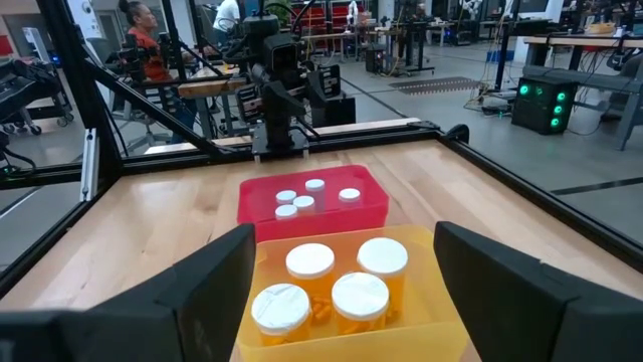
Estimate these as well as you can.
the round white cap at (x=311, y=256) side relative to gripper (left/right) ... Left
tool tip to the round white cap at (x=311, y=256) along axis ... 16.6 cm
